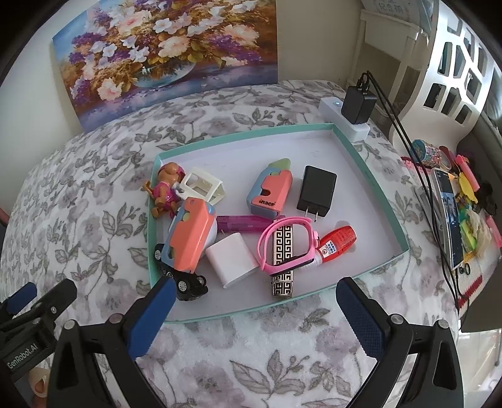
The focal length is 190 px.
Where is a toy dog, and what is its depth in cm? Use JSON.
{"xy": [166, 188], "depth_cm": 21.4}
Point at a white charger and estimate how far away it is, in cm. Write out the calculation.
Location: (231, 260)
Edges: (219, 240), (242, 278)
Span in the image = √((242 − 219)² + (278 − 240)²) = 44 px
True span ≈ 4.4 cm
Depth = focal length × true span ÷ span in the image = 190 × 4.4 ÷ 44 = 19.0 cm
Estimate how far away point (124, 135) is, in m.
0.337
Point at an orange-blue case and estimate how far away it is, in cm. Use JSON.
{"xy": [191, 238], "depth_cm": 16.5}
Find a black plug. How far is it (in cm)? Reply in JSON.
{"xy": [358, 107], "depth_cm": 24.9}
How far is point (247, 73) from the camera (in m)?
0.372
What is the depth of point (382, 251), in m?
0.208
